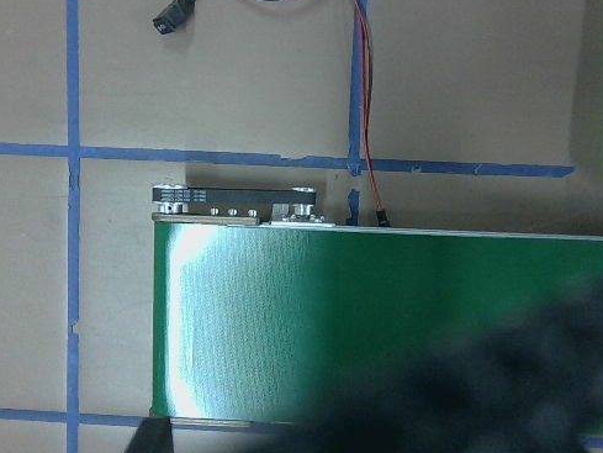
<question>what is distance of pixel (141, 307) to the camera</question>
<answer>19.8 inches</answer>
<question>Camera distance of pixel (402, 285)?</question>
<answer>16.5 inches</answer>
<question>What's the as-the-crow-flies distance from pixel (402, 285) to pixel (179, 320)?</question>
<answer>6.6 inches</answer>
